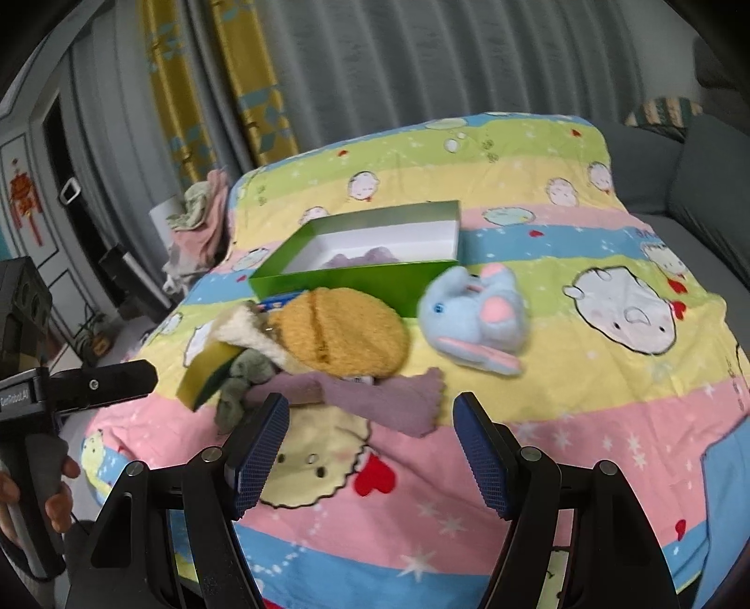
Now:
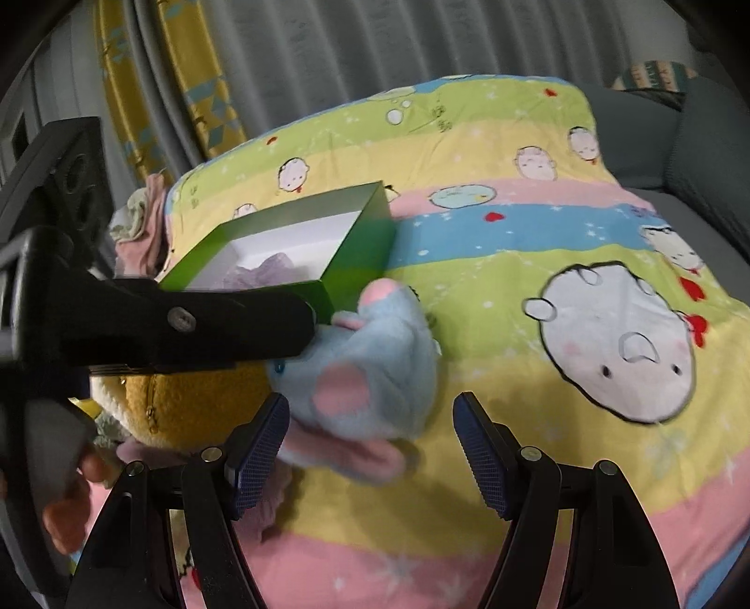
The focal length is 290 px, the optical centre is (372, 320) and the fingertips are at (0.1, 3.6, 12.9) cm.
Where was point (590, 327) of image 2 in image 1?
[606, 303]
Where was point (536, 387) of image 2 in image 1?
[577, 331]
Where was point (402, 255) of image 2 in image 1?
[475, 256]
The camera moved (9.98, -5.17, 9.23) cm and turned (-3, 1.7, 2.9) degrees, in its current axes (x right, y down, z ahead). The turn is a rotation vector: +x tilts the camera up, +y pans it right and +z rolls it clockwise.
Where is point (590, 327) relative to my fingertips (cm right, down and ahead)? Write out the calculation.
Match in image 1: (606, 303)
Lens distortion: too large to triangulate
Depth by eye ≈ 16.7 cm
Right of the camera ≈ 15.9 cm
Down from the camera ≈ 0.5 cm
Offset = (right, down, depth) - fingertips = (15.9, 0.5, 16.7) - (0.1, 3.6, 12.9) = (15.8, -3.1, 3.8) cm
Between the fingers? no
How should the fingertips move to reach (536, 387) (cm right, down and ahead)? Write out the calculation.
Match in image 1: (577, 331)
Lens distortion: too large to triangulate
Depth by eye ≈ 15.2 cm
Right of the camera ≈ 9.9 cm
Down from the camera ≈ 4.0 cm
Offset = (right, down, depth) - fingertips = (9.9, 4.0, 15.2) - (0.1, 3.6, 12.9) = (9.8, 0.4, 2.3) cm
Between the fingers? no
